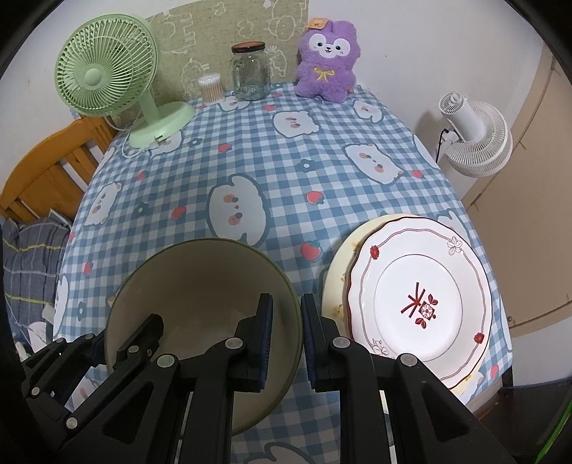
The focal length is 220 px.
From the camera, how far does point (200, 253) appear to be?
0.459 ft

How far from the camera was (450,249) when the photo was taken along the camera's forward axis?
0.19 meters

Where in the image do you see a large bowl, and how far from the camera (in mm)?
(200, 278), 146 mm

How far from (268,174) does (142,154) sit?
28.0cm

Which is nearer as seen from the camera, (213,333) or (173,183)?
(213,333)

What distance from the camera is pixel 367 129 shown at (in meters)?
0.36

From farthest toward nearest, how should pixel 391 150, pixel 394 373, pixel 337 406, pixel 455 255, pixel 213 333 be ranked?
1. pixel 391 150
2. pixel 455 255
3. pixel 337 406
4. pixel 213 333
5. pixel 394 373

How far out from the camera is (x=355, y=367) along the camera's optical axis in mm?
61

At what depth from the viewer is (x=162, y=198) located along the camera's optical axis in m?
0.29

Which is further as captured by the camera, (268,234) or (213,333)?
(268,234)

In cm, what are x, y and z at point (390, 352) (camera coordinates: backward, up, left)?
(-16.3, -9.6, -9.4)

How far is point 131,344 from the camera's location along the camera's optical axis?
0.322ft

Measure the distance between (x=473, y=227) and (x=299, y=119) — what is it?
370 millimetres

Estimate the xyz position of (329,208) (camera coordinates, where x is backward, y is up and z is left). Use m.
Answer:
(-0.273, 0.046, -0.058)

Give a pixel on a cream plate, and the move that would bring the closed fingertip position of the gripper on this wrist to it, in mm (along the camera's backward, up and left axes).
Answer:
(340,271), offset (-60, 13, -48)

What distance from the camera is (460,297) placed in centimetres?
18.1

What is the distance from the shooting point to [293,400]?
17.3 cm

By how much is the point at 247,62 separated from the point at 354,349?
0.50 metres

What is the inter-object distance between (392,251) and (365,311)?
2.77 inches

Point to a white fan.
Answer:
(472,139)
